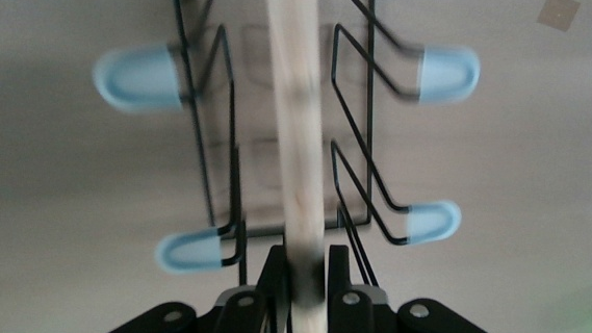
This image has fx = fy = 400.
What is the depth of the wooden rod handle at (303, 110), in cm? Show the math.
Actual size ~ 1.4 cm
Edge pixels: (276, 112), (321, 110)
Apparent size = sqrt((321 - 276)**2 + (112 - 110)**2) = 45 px
Depth = focal length * actual size / apparent size = 400 * 1.4 / 45 = 12.4 cm
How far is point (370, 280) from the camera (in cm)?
39.4
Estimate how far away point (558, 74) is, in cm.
33.4
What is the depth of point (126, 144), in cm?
30.2
